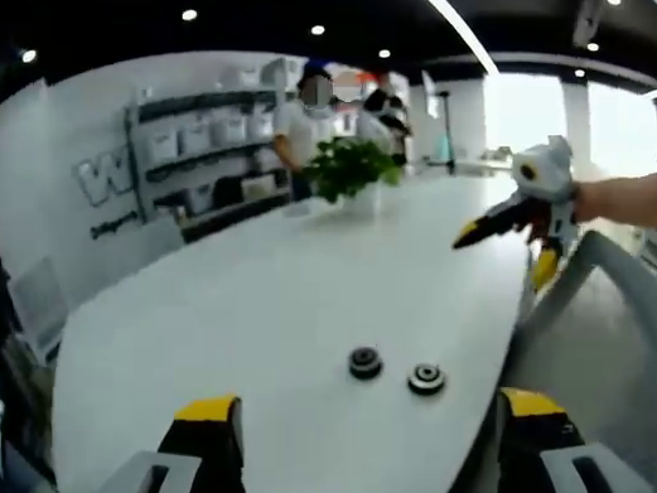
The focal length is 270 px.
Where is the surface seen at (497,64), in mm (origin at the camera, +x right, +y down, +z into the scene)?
(3008, -3624, 3504)

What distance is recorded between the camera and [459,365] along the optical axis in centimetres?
28.5

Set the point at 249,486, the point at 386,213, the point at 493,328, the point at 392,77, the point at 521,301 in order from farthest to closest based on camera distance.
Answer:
1. the point at 392,77
2. the point at 386,213
3. the point at 521,301
4. the point at 493,328
5. the point at 249,486

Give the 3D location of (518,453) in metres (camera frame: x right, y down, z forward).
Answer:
(0.058, 0.065, 0.049)

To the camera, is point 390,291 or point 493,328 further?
point 390,291

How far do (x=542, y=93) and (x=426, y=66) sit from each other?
233.1 cm

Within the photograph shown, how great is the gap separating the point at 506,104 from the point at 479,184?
403.8 cm

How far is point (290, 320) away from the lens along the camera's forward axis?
1.462 feet

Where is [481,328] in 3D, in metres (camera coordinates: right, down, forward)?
(0.223, 0.119, 0.337)

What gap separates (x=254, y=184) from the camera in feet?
8.240

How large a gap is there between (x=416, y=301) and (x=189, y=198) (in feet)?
7.391

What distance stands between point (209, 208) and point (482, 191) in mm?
2132

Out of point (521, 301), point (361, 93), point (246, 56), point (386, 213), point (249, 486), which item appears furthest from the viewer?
point (361, 93)

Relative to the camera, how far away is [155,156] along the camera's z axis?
170.6cm

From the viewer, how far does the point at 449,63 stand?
407.4 centimetres

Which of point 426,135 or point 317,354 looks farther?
point 426,135

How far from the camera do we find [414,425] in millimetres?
223

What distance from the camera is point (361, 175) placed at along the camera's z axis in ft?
2.943

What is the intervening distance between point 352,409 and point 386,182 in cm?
80.2

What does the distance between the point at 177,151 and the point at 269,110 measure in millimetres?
1283

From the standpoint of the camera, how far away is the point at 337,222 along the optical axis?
0.973 meters

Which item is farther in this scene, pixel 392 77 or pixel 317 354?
pixel 392 77

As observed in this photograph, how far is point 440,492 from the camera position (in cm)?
14.5
